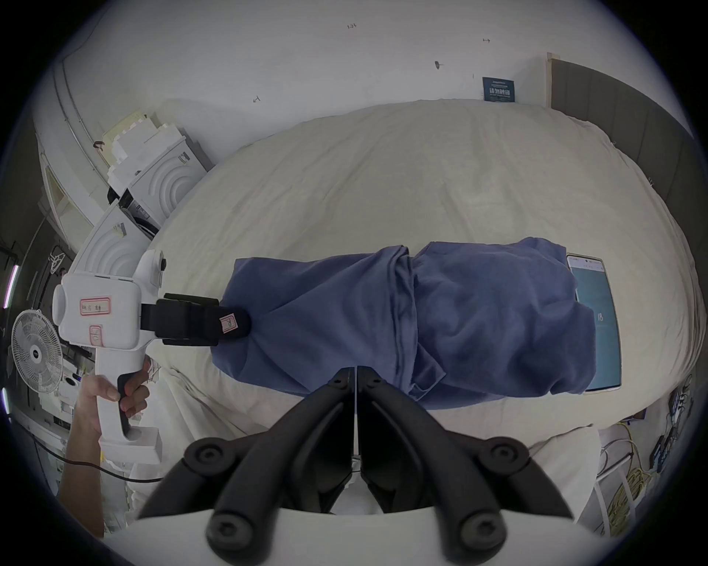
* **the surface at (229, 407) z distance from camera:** 22 cm
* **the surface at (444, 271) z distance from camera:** 19 cm
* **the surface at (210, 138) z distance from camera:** 102 cm
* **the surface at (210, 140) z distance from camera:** 103 cm
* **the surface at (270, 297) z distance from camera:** 23 cm
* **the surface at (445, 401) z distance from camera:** 15 cm
